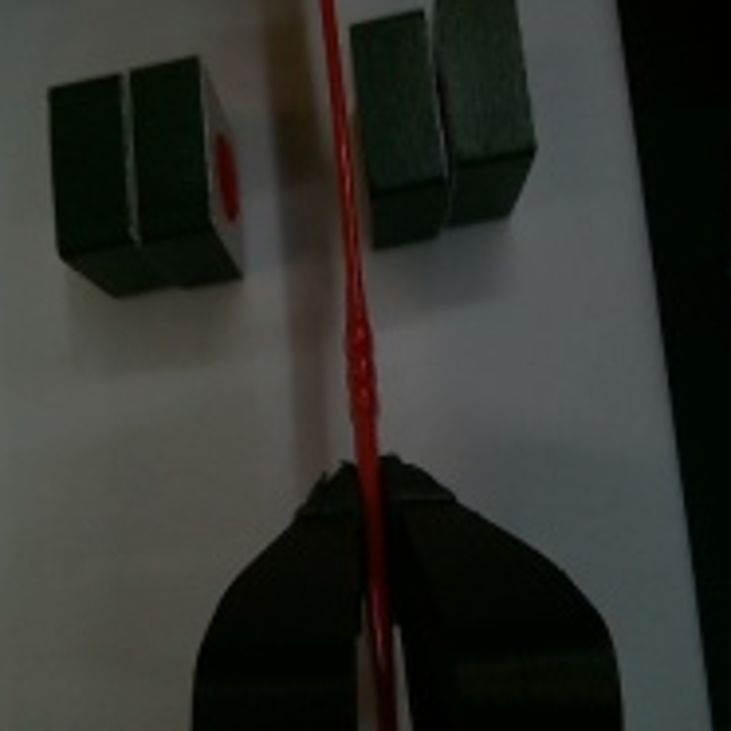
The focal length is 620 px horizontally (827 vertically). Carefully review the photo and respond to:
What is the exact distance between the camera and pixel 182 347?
0.191 metres

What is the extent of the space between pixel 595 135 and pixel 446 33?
0.065 meters

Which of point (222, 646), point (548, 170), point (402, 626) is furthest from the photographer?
point (548, 170)

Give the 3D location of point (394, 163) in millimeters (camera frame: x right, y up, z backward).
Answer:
(7, 38, -155)

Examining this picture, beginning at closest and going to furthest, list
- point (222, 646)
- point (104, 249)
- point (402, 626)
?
point (222, 646) < point (402, 626) < point (104, 249)

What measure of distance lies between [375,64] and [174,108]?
52 mm

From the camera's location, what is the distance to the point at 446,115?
15.6 cm

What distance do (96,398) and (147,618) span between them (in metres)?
0.054

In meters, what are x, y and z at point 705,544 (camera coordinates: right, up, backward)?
(0.099, -0.039, -0.180)

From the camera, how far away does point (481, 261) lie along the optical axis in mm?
192

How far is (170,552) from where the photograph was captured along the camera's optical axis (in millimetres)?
183

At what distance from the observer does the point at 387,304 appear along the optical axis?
0.190 meters

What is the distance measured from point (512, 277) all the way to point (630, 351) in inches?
1.52

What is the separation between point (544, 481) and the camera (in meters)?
0.182

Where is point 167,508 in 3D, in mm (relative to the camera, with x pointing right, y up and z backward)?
(-61, -33, -185)

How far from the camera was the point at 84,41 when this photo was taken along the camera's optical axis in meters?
0.206

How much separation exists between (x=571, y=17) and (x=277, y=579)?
174 mm

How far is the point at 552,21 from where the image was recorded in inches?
7.89

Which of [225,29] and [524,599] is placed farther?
[225,29]

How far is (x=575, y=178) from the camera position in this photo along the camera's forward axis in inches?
7.63

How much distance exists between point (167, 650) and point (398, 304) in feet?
0.345

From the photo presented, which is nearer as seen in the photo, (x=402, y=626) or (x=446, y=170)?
(x=402, y=626)

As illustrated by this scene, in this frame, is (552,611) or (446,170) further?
(446,170)
